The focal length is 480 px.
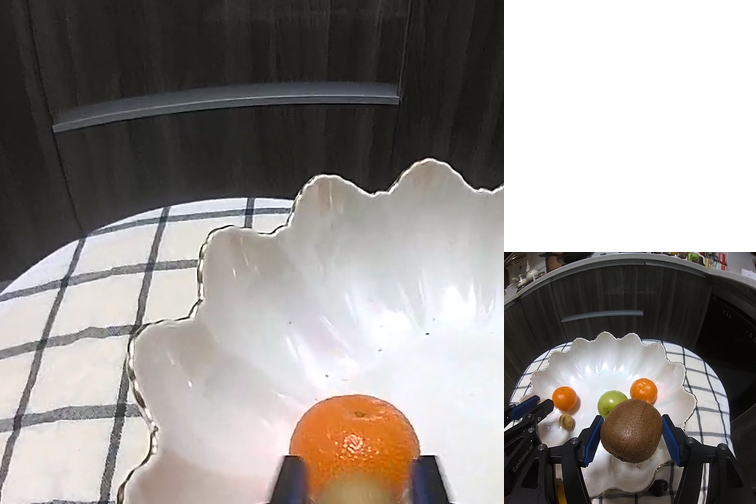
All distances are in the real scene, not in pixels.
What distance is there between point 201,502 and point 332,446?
4.8 centimetres

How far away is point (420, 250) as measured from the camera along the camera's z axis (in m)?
0.243

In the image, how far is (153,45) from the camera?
27.57 inches

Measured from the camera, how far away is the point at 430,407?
0.196 meters

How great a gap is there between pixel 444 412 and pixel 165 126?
69.8 centimetres

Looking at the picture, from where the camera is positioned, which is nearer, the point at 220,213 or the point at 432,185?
the point at 432,185

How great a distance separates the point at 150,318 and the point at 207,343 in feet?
0.313

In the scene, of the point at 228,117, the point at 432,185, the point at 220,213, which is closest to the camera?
the point at 432,185

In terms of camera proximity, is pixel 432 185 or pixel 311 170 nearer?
pixel 432 185

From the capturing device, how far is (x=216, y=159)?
2.693ft

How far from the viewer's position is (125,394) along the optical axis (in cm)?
23.0

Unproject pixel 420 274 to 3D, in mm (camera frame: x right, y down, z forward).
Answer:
(89, 11, 242)

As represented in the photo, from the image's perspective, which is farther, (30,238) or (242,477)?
(30,238)

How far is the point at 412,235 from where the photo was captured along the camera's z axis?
243mm

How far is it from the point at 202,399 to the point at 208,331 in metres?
0.028

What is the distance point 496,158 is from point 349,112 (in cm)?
28.4

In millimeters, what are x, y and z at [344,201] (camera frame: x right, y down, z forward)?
(46, -26, 237)

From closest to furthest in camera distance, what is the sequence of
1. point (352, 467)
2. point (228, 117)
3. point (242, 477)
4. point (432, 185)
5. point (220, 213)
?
point (352, 467) → point (242, 477) → point (432, 185) → point (220, 213) → point (228, 117)

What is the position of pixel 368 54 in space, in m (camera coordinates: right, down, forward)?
(0.166, -0.320, 0.696)

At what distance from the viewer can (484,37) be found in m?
0.645

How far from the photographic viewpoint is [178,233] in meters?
0.336

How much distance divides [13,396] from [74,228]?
72.3 cm

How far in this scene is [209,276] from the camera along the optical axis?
7.83 inches
